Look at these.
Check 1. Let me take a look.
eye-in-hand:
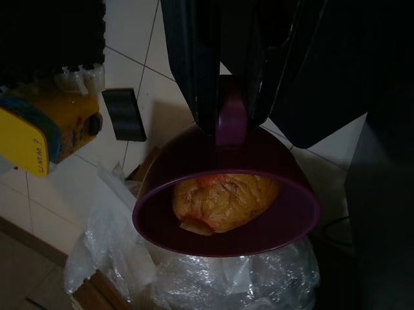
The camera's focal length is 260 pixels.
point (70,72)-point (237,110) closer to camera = Point (237,110)
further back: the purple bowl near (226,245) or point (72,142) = Point (72,142)
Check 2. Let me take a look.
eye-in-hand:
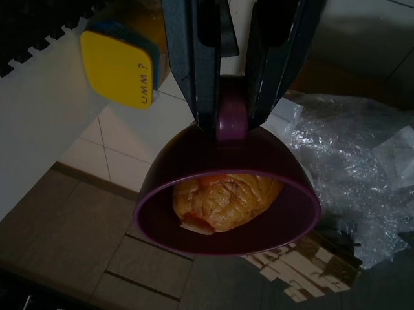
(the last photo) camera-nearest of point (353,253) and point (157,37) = Point (353,253)
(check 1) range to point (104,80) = 101.3cm
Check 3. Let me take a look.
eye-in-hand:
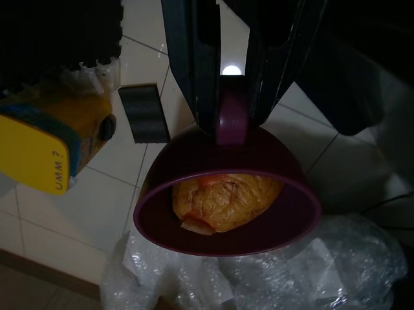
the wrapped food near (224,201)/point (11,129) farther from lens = Point (11,129)
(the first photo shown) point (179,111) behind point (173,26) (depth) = 87.3cm
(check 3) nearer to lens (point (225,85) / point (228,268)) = Point (225,85)
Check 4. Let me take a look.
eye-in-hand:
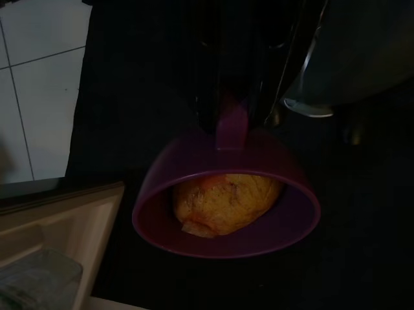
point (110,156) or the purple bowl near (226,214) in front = The purple bowl near (226,214)
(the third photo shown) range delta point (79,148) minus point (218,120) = 69.4cm
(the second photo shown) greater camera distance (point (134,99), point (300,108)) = Point (134,99)
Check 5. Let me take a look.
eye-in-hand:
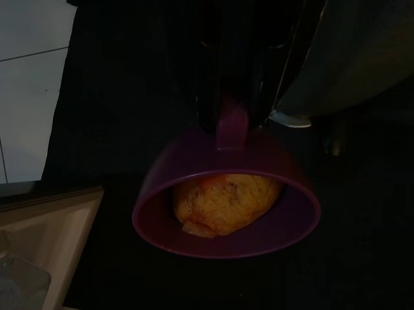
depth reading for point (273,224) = 15.8cm
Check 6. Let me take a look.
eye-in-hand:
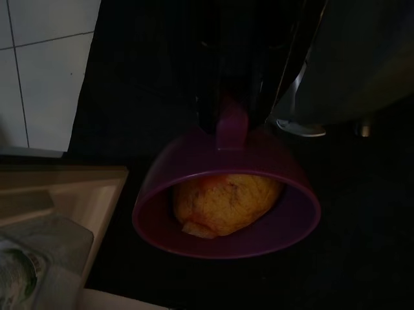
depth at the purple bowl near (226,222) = 13.6cm
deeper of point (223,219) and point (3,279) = Point (3,279)
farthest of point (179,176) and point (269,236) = Point (269,236)
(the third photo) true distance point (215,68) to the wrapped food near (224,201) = 8.7cm
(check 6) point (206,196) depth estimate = 13.1cm
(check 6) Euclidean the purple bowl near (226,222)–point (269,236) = 3.9cm
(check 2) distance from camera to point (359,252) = 68.6cm
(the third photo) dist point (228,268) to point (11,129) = 70.0cm
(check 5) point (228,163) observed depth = 8.8cm
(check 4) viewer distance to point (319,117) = 62.4cm
